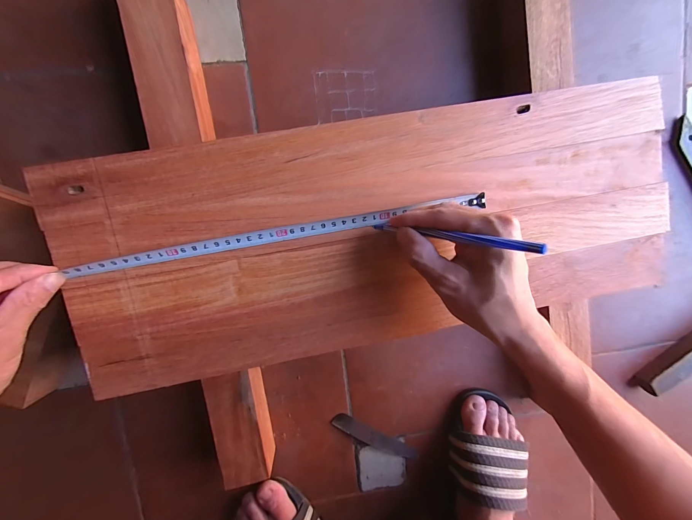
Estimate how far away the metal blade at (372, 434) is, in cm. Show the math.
Opposite edges: (332, 418), (415, 458)
Real size parallel to the image plane ≈ 13.3 cm
Size in the image = √((415 − 332)² + (458 − 418)²) = 92 px
Focal length ≈ 290 px
Distance from the camera = focal length × real size ÷ size in the image = 290 × 13.3 ÷ 92 = 41.9 cm
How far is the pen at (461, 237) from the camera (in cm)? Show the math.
Opposite edges: (374, 225), (548, 250)
Real size parallel to the image plane ≈ 13.7 cm
Size in the image = √((548 − 374)² + (250 − 225)²) = 176 px
Distance from the camera = focal length × real size ÷ size in the image = 290 × 13.7 ÷ 176 = 22.6 cm
